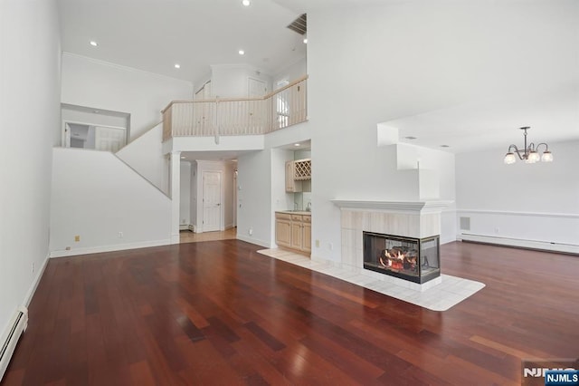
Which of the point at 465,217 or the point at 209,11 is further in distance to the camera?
the point at 465,217

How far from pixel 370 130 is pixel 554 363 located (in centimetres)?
337

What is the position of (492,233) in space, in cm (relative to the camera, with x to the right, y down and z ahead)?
(529, 105, 688)

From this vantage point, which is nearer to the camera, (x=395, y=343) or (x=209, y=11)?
(x=395, y=343)

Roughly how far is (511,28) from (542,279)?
12.0 feet

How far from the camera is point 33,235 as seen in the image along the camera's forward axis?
3625 millimetres

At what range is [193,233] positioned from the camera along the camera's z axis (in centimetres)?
898

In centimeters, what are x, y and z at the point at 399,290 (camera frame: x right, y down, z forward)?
(155, 138, 373)

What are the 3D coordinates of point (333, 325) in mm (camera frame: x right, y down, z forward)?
(449, 1355, 2699)

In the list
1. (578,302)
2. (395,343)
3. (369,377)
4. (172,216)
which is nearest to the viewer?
(369,377)

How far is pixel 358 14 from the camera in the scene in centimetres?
450

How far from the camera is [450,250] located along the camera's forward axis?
6.22 m

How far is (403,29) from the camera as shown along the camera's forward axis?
3881 millimetres

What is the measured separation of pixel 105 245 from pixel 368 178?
604cm

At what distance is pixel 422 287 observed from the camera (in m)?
3.69

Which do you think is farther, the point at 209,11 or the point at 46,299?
the point at 209,11

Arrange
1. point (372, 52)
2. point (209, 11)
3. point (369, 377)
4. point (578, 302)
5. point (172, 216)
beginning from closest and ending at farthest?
point (369, 377) < point (578, 302) < point (372, 52) < point (209, 11) < point (172, 216)

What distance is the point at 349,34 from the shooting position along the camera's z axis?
467 centimetres

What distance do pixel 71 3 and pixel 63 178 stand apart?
12.2ft

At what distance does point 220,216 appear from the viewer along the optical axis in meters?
9.75

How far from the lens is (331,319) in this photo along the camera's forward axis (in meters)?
2.84

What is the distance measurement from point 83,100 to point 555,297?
11275 millimetres

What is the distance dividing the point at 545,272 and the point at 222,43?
28.3 feet
